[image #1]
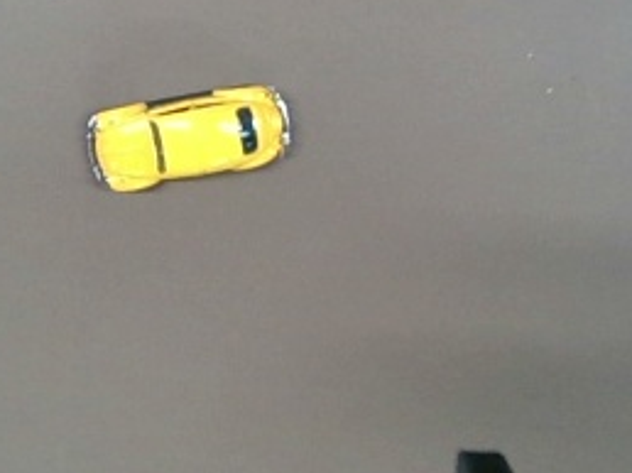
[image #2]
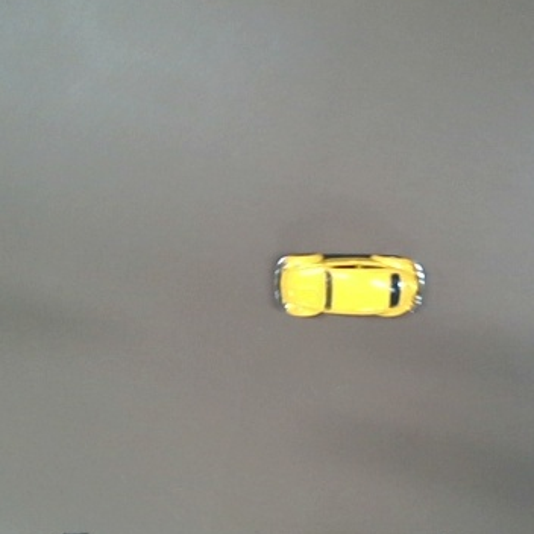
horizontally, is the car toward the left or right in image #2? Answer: right
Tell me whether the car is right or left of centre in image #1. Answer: left
